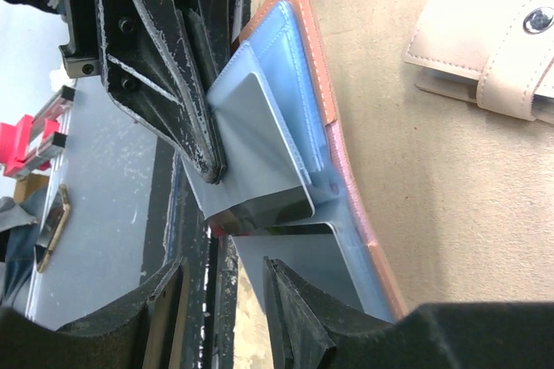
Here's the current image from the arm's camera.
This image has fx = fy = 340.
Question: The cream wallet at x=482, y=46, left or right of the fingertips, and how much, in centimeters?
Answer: 11.6 centimeters to the right

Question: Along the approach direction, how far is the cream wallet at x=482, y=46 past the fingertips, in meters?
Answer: Around 0.069 meters

